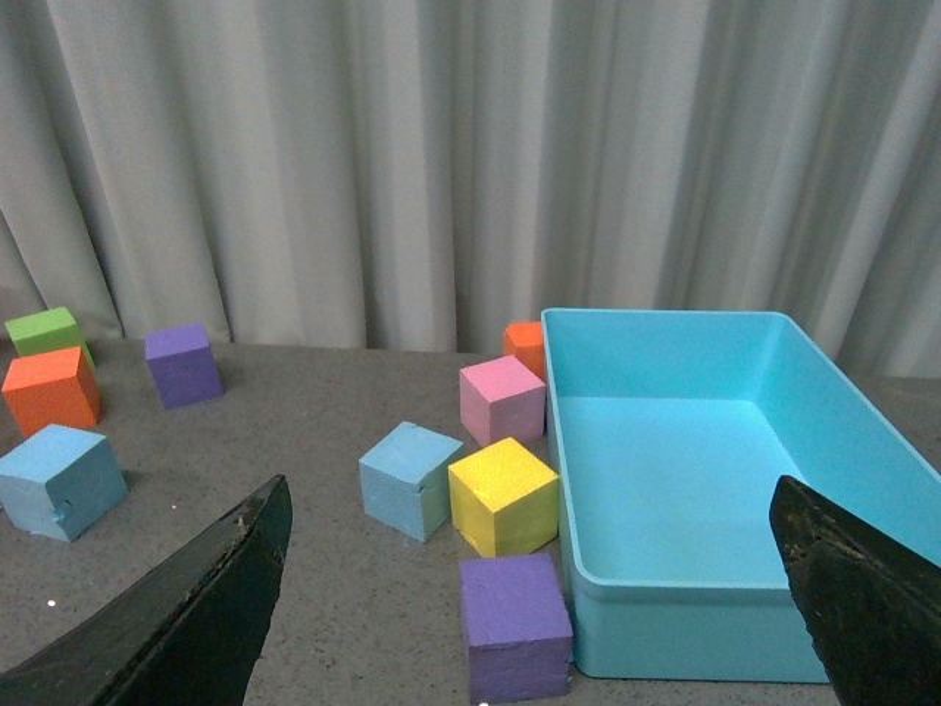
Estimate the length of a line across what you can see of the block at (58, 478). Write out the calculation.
Real size ≈ 8.3 cm
Edge pixels: (31, 438), (89, 525)
Size in pixels = √((89 − 31)² + (525 − 438)²) = 105 px
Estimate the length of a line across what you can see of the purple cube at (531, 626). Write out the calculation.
Real size ≈ 5.9 cm
Edge pixels: (465, 633), (570, 622)
Size in pixels = √((570 − 465)² + (633 − 622)²) = 106 px
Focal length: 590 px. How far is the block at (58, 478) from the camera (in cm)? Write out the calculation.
Depth = focal length × real size / size in pixels = 590 × 8.3 / 105 = 46.6 cm
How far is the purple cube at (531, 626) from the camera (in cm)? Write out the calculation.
Depth = focal length × real size / size in pixels = 590 × 5.9 / 106 = 32.8 cm
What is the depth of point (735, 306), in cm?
69.5
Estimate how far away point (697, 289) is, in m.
0.729
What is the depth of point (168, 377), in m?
0.591
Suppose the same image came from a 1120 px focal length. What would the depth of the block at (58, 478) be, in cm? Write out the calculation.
Depth = focal length × real size / size in pixels = 1120 × 8.3 / 105 = 88.5 cm
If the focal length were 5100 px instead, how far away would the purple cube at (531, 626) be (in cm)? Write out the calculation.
Depth = focal length × real size / size in pixels = 5100 × 5.9 / 106 = 283.9 cm
